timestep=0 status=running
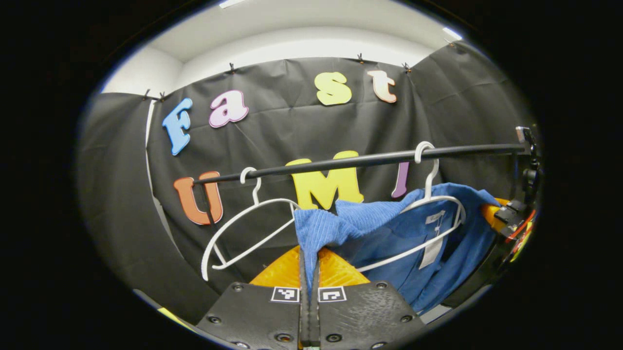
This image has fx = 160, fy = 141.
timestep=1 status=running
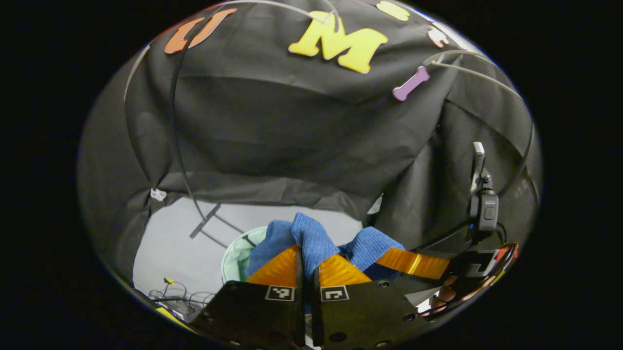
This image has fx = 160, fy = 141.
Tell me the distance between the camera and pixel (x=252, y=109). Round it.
Somewhere near 51 cm.

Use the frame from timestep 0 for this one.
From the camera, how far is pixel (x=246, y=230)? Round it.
Approximately 64 cm.

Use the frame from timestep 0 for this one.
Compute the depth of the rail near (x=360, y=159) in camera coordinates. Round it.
The camera is 21 cm from the rail near (x=360, y=159).

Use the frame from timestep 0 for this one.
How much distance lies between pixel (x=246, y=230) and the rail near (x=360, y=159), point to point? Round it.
Roughly 64 cm in a straight line.

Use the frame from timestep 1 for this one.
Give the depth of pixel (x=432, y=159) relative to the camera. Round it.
67 cm.

